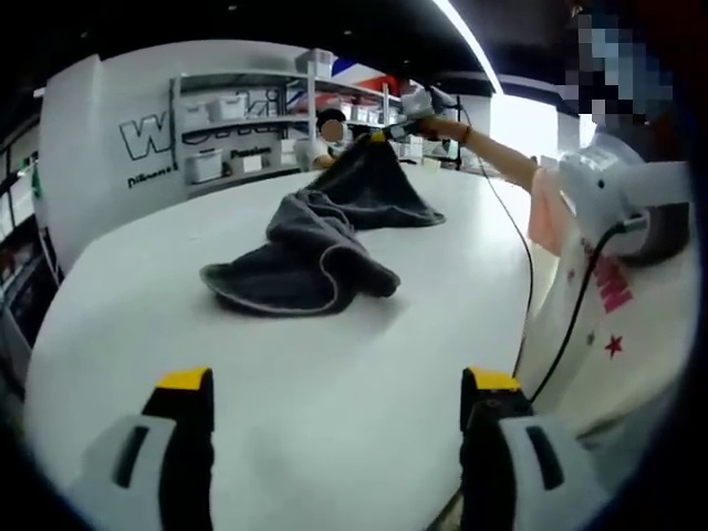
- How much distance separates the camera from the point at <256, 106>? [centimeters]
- 226.0cm
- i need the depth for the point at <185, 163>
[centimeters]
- 179.4cm
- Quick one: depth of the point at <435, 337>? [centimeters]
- 21.0cm
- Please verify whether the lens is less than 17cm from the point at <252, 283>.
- no
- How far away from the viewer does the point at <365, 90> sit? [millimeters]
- 2743mm
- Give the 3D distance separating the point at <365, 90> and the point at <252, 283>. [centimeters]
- 362.9cm
